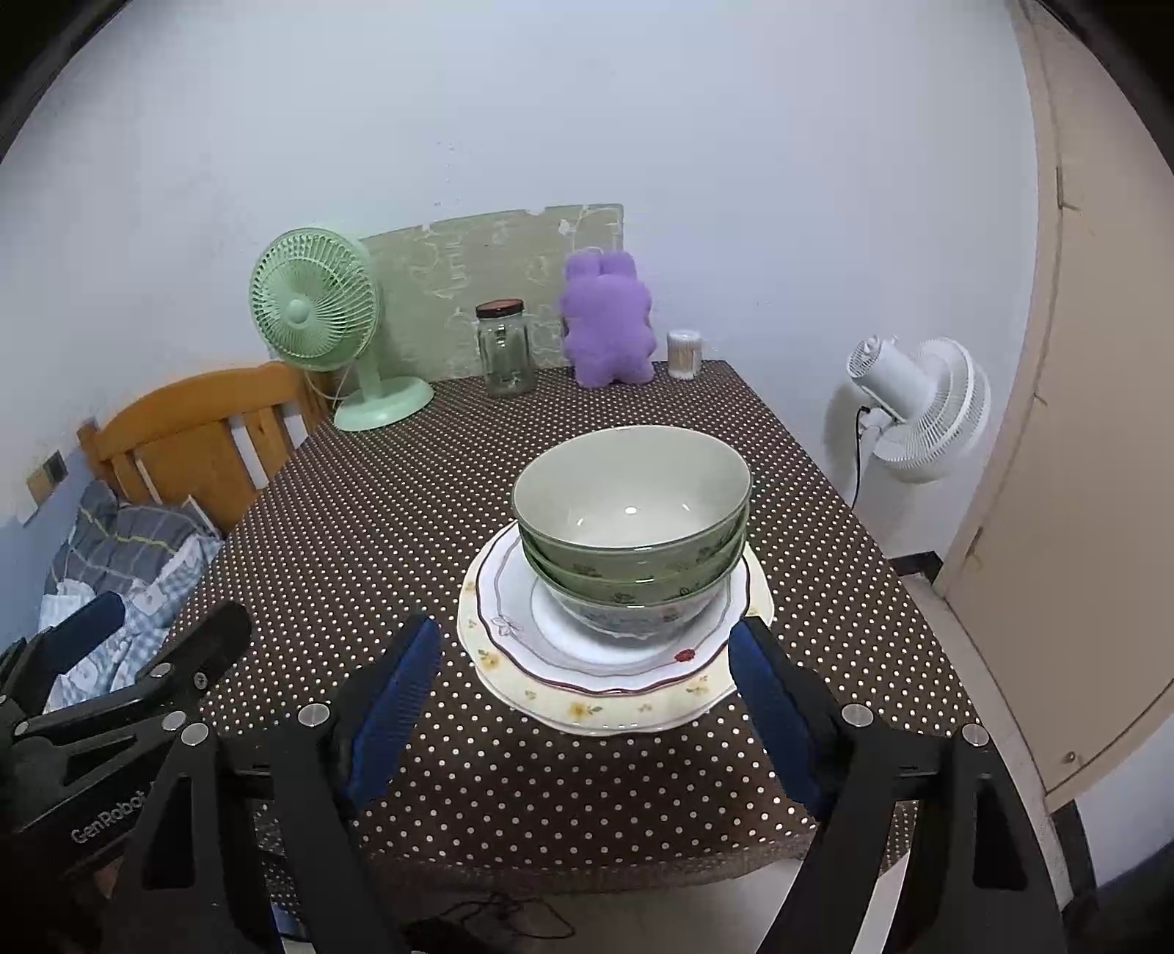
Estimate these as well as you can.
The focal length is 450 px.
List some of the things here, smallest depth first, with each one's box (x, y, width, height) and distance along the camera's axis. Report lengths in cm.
1. green ceramic bowl: [519, 501, 229, 81]; 18.9 cm
2. green ceramic bowl: [520, 521, 226, 84]; 19.9 cm
3. yellow floral plate: [457, 524, 318, 212]; 21.6 cm
4. white floral bowl: [531, 549, 210, 90]; 21.8 cm
5. white floral bowl: [512, 426, 240, 154]; 27.9 cm
6. white plate: [476, 524, 273, 171]; 28.1 cm
7. green fan: [249, 227, 184, 205]; 46.0 cm
8. white fan: [847, 336, 143, 147]; 58.3 cm
9. glass jar: [475, 299, 61, 98]; 59.6 cm
10. purple plush toy: [559, 251, 97, 136]; 61.7 cm
11. green board: [362, 205, 261, 176]; 65.4 cm

